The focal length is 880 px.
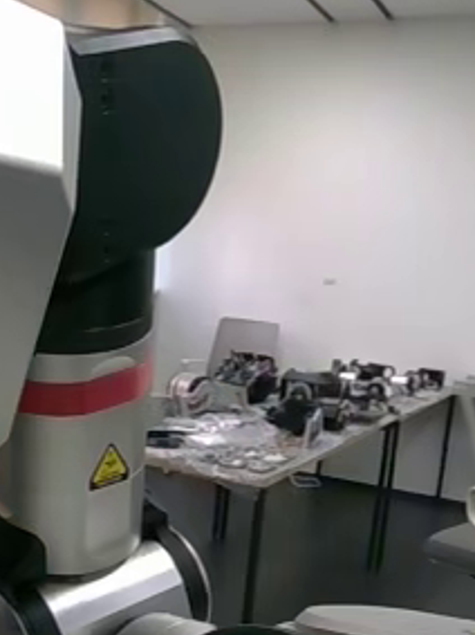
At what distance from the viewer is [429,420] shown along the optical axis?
16.285ft

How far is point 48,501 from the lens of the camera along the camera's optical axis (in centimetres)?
39.1

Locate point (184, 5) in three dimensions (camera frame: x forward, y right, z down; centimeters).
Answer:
(560.2, -32.8, -184.9)

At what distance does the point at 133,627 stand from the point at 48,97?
9.38 inches

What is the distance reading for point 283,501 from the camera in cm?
462.3

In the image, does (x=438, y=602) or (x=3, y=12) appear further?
(x=438, y=602)

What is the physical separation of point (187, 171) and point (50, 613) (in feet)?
0.686

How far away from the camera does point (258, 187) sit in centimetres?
562.4

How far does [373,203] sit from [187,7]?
1.659m

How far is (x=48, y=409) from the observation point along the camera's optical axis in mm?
382

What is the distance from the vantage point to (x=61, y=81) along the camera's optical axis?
28.4 centimetres

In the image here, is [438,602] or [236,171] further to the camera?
[236,171]

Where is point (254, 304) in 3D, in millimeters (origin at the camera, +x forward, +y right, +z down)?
(5549, 98, -71)

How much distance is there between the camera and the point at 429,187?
517.9 centimetres

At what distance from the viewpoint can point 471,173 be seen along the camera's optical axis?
16.704 ft

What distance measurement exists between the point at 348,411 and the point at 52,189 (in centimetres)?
317.0

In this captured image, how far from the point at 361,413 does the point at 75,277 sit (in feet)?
10.577

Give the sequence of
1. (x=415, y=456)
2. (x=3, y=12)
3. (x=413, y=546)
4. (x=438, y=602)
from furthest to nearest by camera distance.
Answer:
(x=415, y=456) → (x=413, y=546) → (x=438, y=602) → (x=3, y=12)

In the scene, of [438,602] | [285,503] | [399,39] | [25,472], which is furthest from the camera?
[399,39]

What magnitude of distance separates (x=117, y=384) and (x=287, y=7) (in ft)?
17.596

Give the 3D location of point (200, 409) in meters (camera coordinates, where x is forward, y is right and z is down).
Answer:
(3.200, -0.135, 0.337)

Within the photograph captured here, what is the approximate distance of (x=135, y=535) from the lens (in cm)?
42.9

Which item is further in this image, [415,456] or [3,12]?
[415,456]
